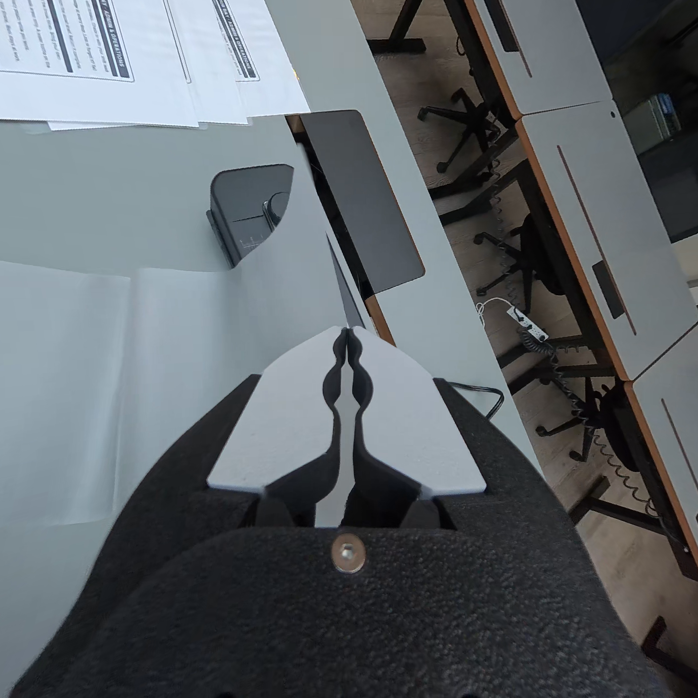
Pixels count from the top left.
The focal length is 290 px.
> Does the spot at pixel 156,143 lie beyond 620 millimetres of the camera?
no
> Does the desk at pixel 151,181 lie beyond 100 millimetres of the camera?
yes
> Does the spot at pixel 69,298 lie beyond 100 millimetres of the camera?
yes
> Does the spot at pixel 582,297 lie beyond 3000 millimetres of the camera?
no
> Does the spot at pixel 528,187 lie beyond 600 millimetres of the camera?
yes
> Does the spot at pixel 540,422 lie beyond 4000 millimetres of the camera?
no
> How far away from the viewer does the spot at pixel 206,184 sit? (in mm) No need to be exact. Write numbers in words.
three hundred thirty-two millimetres
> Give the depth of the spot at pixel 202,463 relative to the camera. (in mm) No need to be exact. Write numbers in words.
sixty-eight millimetres
